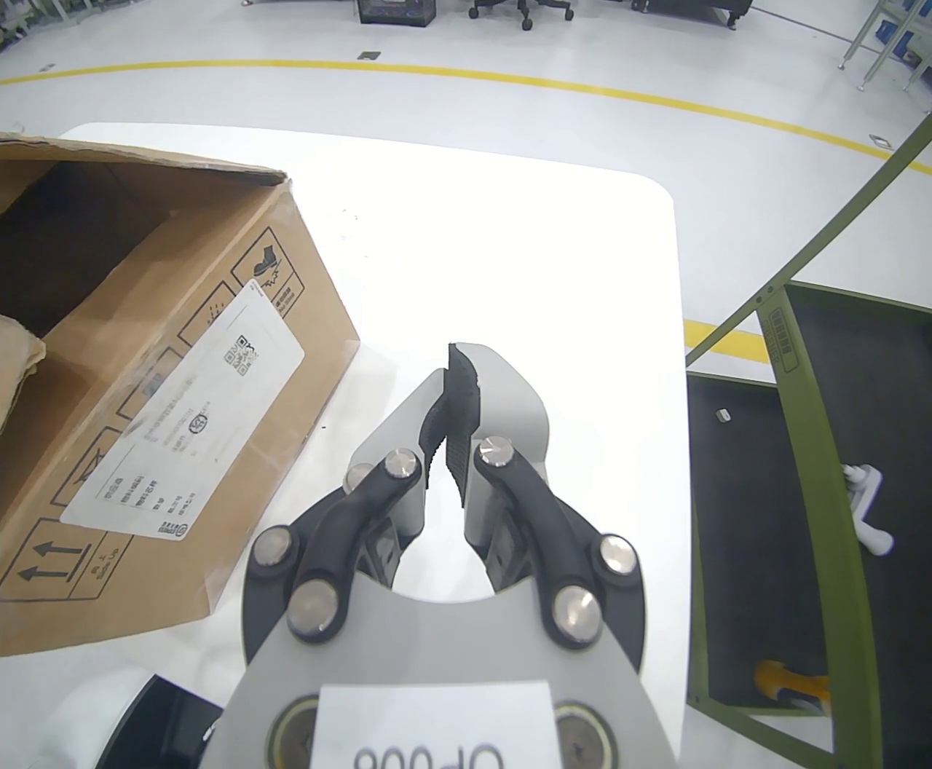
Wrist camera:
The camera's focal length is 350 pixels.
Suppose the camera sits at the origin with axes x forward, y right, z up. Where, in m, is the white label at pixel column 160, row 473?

(0.161, -0.138, -0.050)

